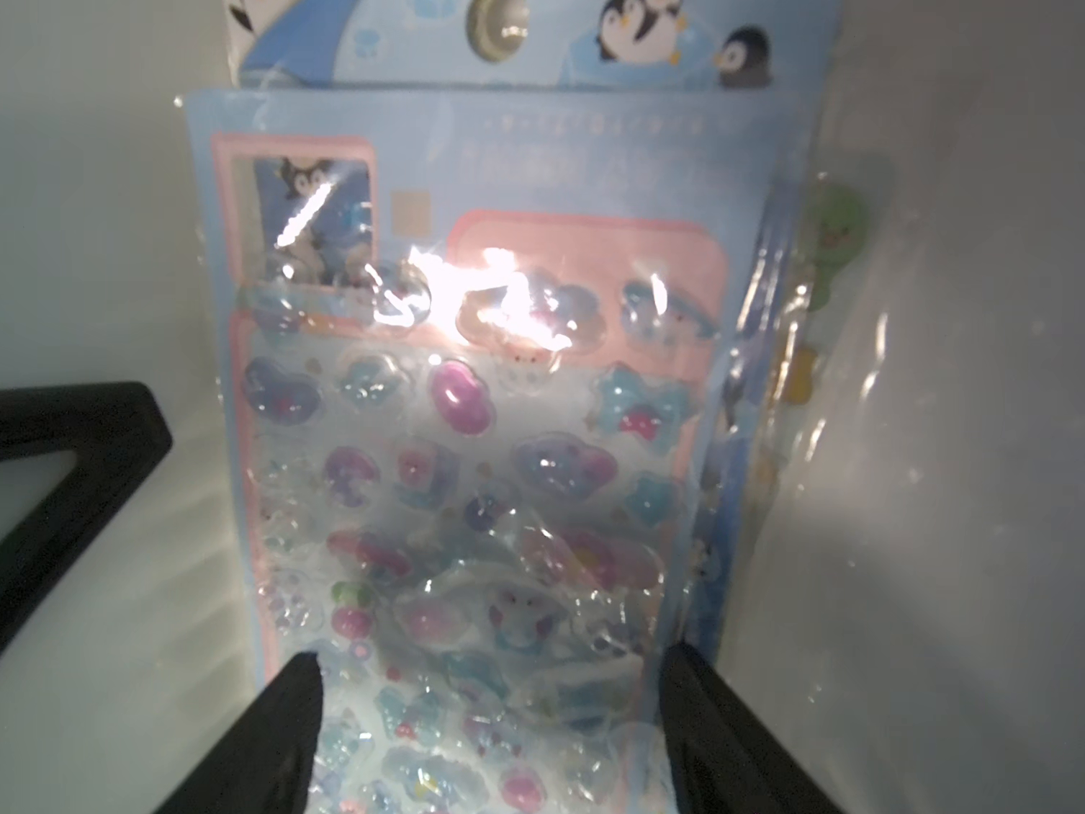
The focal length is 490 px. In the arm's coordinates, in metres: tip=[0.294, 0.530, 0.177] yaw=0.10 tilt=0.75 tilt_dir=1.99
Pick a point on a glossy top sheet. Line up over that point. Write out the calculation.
Glossy top sheet: pixel (456, 450)
Where the gripper would land: (516, 672)
Gap right in the image ~ -0.007 m
Gap up in the image ~ 0.043 m
Image right, in the arm's axes = (cos(yaw), sin(yaw)) = (cos(0.10), sin(0.10)) = (0.995, 0.100)
Image up, in the arm's axes = (-sin(yaw), cos(yaw)) = (-0.100, 0.995)
Move = gap right * image right + gap up * image up = -0.007 * (0.995, 0.100) + 0.043 * (-0.100, 0.995) = (-0.011, 0.042) m
Goal = tip + move = (0.294, 0.530) + (-0.011, 0.042) = (0.283, 0.572) m
Length of the move = sqrt((-0.011)**2 + 0.042**2) = 0.043 m
Lined up before moving (within 0.02 m)? 0.043 >= 0.02, so no
